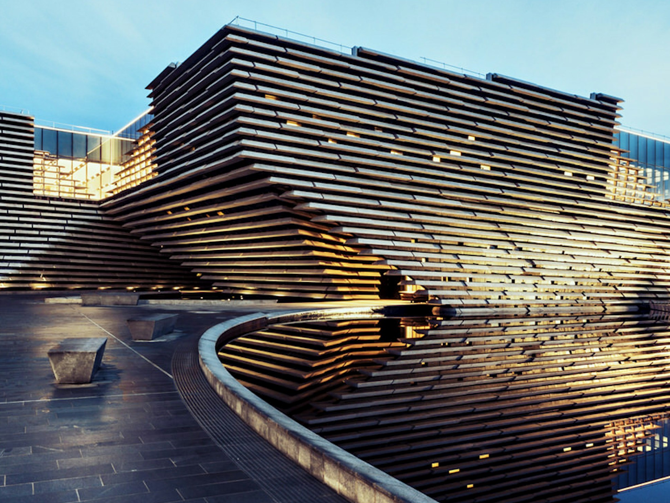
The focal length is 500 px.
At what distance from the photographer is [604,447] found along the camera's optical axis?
9.47 m

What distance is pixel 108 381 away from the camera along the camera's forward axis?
756 cm

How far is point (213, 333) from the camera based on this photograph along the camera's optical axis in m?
12.9

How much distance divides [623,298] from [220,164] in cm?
3853

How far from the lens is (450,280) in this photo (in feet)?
122

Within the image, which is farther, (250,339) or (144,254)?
(144,254)

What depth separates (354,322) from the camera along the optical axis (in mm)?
24613

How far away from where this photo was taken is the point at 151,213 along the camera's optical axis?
3809cm

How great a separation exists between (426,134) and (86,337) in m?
32.2

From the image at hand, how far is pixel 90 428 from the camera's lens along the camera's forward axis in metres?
5.16

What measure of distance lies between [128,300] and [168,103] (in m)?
17.0

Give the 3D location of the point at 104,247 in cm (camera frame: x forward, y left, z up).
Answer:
(4120, 2029, 45)

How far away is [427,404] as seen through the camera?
10151mm

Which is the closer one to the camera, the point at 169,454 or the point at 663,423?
the point at 169,454

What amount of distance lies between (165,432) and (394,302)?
103 feet

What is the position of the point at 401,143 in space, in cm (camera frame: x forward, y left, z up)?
(3771, -395, 727)

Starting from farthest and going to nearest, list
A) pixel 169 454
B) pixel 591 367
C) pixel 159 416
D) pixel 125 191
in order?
pixel 125 191 > pixel 591 367 > pixel 159 416 > pixel 169 454

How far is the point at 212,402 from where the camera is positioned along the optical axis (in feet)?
21.9

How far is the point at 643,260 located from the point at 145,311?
45.8m

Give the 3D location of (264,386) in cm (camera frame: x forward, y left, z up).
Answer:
(1027, 151, -282)

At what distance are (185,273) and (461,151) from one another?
1018 inches

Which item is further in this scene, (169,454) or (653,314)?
(653,314)

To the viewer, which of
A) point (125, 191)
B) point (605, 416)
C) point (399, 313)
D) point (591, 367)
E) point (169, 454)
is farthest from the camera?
point (125, 191)
